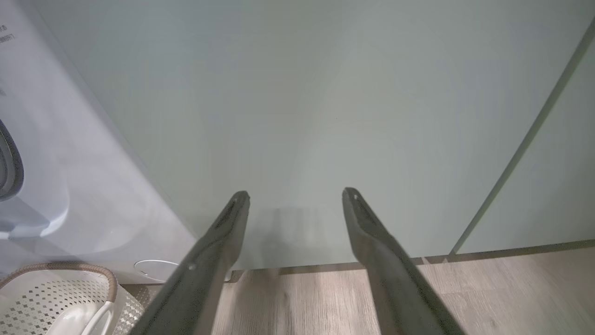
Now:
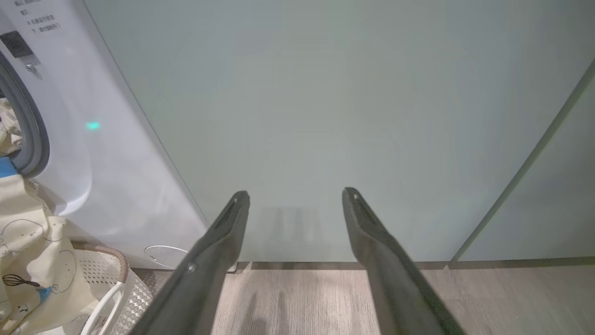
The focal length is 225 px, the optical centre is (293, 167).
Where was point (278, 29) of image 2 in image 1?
[248, 23]
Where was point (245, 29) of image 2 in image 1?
[213, 26]
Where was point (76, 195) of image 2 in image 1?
[57, 213]
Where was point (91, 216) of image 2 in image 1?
[74, 234]
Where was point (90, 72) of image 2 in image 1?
[53, 83]
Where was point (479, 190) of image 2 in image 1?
[473, 182]
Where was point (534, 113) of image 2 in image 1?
[525, 98]
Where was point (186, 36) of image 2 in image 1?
[150, 38]
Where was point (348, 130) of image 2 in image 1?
[333, 129]
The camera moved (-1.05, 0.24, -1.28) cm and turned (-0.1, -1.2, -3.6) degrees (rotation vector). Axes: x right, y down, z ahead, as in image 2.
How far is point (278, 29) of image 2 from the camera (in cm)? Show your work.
Same point in image 1: (248, 23)
Lens distortion: small
Without the rotation = (248, 23) rotated by (0.1, 1.2, 3.6) degrees = (262, 21)
Shift in x = 262 - 278 = -16 px
Pixels from centre = 262 - 293 = -31 px
Depth = (focal length × move right - pixels from centre × move ahead) / shift = (225 × (-1.05) - (-31) × (-1.28)) / (-16) = (-236.25 - 39.68) / (-16) = -275.93 / (-16) = 17.2 cm
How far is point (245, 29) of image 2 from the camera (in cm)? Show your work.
Same point in image 1: (213, 26)
Lens distortion: small
Without the rotation = (213, 26) rotated by (0.1, 1.2, 3.6) degrees = (227, 22)
Shift in x = 227 - 245 = -18 px
Pixels from centre = 227 - 293 = -66 px
Depth = (focal length × move right - pixels from centre × move ahead) / shift = (225 × (-1.05) - (-66) × (-1.28)) / (-18) = (-236.25 - 84.48) / (-18) = -320.73 / (-18) = 17.8 cm
